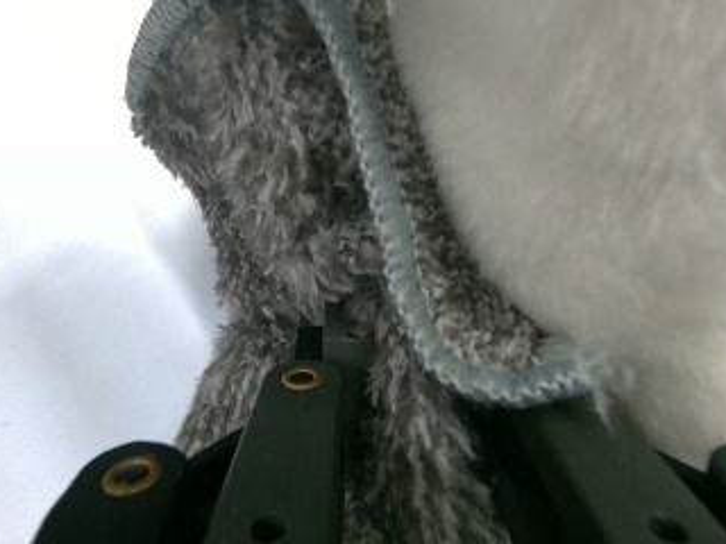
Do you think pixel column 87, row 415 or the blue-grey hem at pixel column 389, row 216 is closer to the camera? the blue-grey hem at pixel column 389, row 216
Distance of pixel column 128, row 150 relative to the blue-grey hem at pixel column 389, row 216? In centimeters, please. 13.4 centimeters
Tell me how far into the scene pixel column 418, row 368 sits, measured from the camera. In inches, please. 3.0 inches
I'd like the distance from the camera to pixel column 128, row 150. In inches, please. 6.9 inches
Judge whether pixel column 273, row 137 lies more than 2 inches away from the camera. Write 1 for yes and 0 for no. 1
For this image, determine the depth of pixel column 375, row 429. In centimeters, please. 7.7 centimeters
